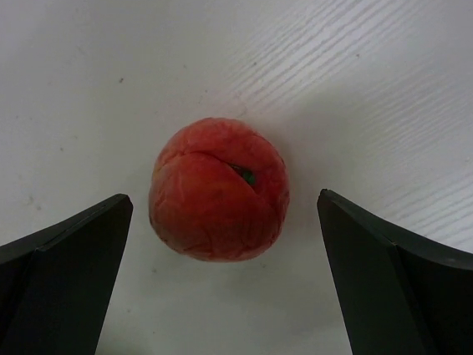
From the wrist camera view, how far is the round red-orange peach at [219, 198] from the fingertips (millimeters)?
About 24 mm from the round red-orange peach at [219, 198].
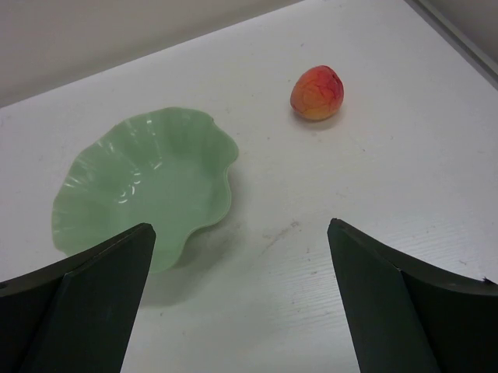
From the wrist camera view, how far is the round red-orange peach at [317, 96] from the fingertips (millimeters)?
About 274 mm from the round red-orange peach at [317, 96].
